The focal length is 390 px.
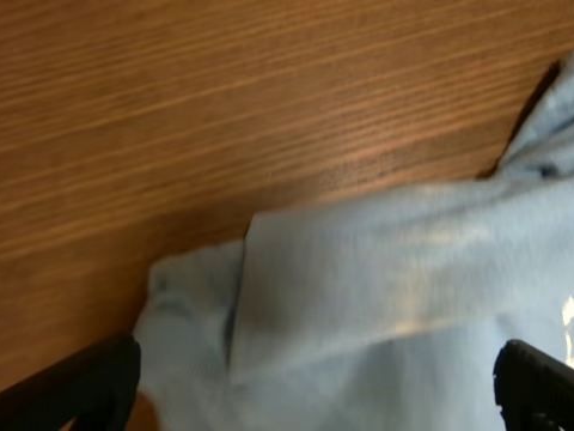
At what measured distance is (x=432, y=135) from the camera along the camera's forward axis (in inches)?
6.45

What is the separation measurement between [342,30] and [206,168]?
0.277 feet

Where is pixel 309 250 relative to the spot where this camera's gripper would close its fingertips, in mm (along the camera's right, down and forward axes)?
(1, -21, 46)

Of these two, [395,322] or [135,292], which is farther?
[135,292]

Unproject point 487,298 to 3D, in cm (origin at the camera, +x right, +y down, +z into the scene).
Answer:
(7.1, 2.9, 13.2)

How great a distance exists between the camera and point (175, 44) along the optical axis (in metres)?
0.169

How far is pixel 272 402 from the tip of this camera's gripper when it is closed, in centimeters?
7.5

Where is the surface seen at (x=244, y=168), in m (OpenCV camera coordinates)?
(-0.017, -0.020, 0.164)

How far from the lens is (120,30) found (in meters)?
0.170

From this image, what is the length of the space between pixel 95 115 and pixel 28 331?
0.090 meters

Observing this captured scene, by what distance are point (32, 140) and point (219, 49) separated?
0.278 feet

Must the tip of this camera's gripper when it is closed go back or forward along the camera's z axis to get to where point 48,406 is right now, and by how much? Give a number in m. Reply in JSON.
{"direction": "back", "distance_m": 0.027}

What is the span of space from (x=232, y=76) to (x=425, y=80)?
0.084 metres

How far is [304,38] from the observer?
6.64 inches

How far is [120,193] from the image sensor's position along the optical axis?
164mm

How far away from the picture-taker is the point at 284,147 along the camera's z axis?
0.165 metres

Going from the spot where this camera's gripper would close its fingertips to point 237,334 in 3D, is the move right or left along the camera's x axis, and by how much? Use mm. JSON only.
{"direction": "left", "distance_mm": 25}

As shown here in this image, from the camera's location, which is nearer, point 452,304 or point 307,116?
point 452,304

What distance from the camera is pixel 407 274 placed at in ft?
0.441

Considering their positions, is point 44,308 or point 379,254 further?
point 44,308

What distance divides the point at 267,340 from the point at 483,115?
132mm

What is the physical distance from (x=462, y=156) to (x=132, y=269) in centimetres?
14.6

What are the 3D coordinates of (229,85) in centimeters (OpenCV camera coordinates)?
(-2.4, -5.5, 16.7)

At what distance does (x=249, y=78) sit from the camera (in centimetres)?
16.7

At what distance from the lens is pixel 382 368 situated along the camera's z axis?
0.512ft
